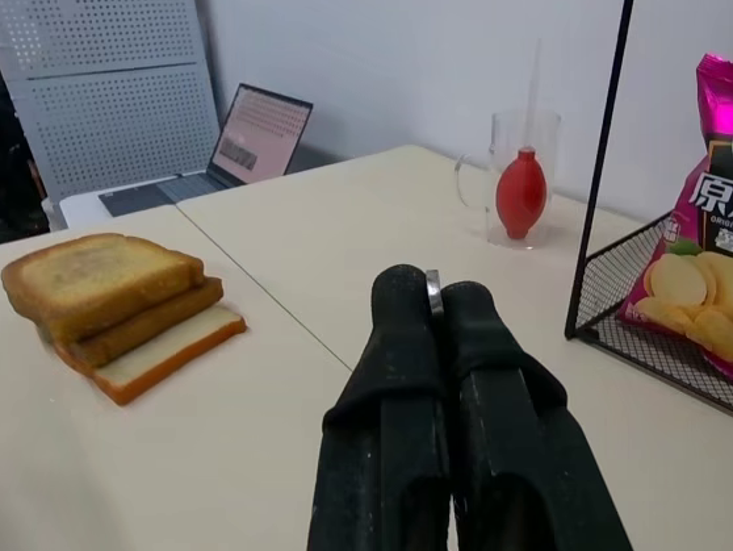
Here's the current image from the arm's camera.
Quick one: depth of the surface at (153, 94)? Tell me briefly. It's 1379 mm away.
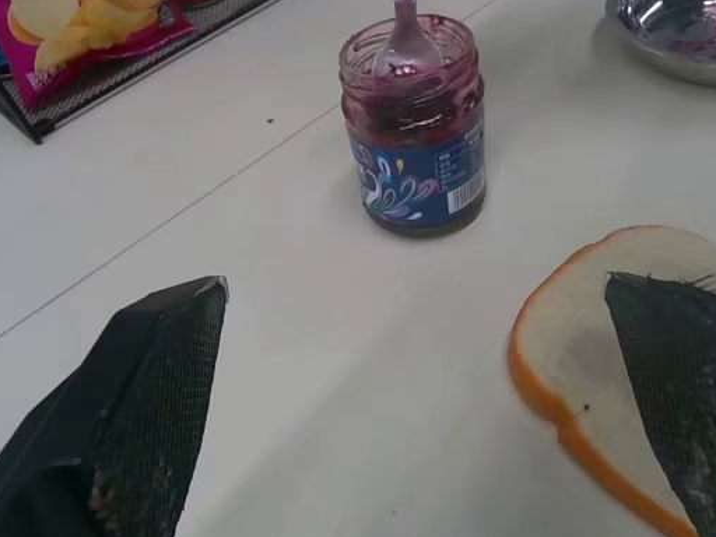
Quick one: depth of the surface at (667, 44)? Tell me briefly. It's 308 mm away.
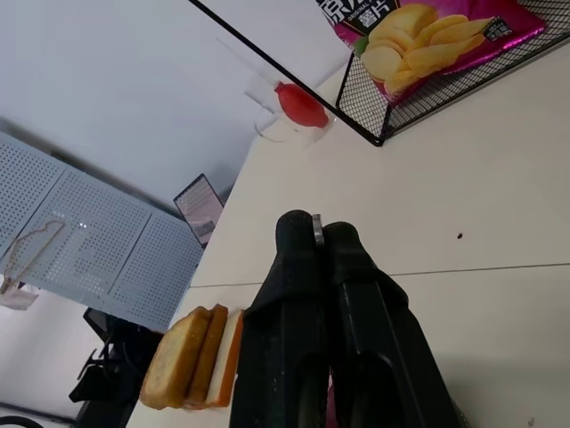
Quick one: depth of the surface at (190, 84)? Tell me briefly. It's 792 mm away.
